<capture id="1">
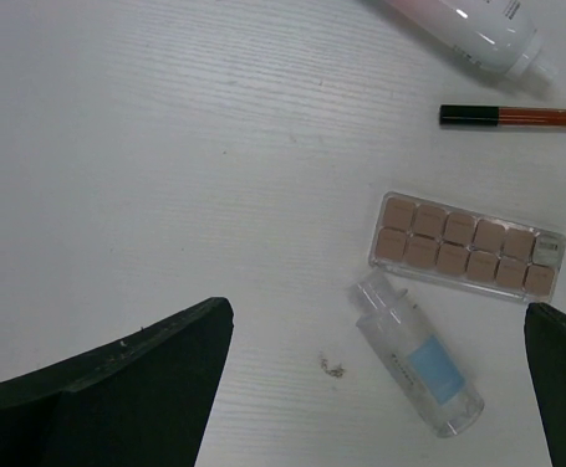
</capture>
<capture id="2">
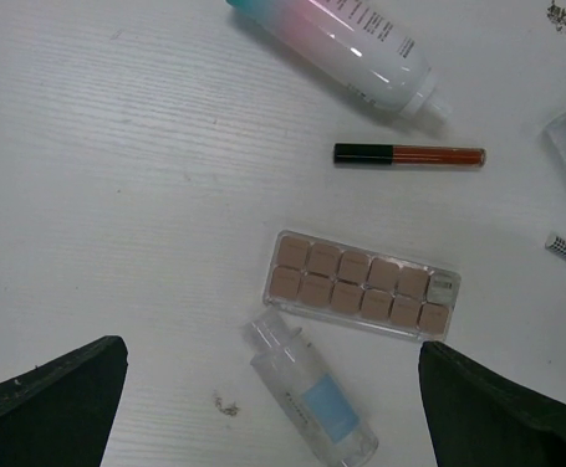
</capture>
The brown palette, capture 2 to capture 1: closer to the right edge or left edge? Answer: Right edge
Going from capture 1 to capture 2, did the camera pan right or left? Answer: Right
